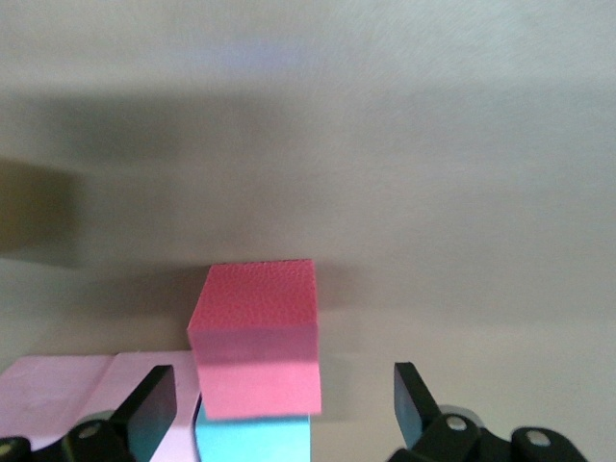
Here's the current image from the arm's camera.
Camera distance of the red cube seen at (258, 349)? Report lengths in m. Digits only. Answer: 0.169
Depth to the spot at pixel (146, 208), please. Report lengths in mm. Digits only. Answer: 206
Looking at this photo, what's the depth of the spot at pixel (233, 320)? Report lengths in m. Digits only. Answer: 0.168
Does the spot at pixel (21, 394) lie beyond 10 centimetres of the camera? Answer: Yes
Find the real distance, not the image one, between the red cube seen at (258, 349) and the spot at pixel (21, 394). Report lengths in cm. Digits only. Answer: 16.3
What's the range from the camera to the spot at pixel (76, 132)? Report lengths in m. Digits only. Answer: 0.188
